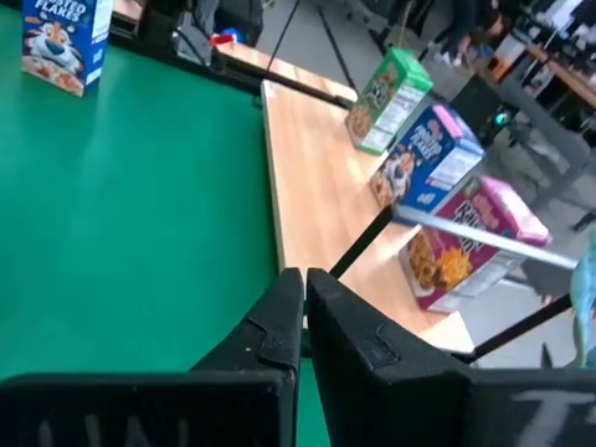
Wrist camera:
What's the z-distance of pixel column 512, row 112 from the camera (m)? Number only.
3.371
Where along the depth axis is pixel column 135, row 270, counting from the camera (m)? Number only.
0.335
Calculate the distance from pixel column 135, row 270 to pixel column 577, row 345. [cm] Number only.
31.1
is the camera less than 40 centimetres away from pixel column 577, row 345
Yep
